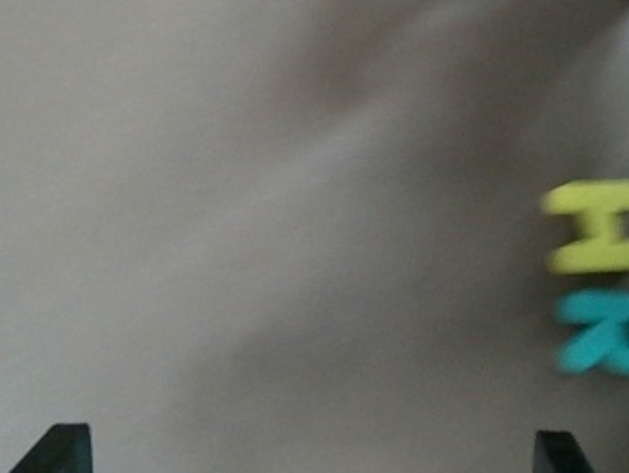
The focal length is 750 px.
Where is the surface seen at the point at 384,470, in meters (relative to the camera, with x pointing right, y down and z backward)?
(0.022, 0.072, -0.237)

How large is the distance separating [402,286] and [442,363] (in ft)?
0.092

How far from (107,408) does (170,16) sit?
12.8 cm

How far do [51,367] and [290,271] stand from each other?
0.255 feet

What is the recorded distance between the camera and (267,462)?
23.5 centimetres

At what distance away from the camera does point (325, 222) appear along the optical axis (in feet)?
0.807

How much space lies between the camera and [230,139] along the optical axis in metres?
0.247

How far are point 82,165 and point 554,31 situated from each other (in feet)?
0.558

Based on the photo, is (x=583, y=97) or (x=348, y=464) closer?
(x=348, y=464)

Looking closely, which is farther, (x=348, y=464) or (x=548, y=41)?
(x=548, y=41)

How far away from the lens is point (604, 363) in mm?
247

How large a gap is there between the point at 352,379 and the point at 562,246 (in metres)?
0.084

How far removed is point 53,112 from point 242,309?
0.289ft

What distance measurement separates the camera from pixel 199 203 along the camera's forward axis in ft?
0.800

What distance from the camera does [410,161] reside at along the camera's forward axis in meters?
0.251

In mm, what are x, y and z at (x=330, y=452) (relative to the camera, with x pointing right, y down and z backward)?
(5, 67, -237)

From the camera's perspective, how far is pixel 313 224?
9.66 inches

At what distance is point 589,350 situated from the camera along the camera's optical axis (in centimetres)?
24.0

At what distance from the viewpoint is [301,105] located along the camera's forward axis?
251 mm

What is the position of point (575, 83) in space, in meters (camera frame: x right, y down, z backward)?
(0.094, -0.055, -0.259)
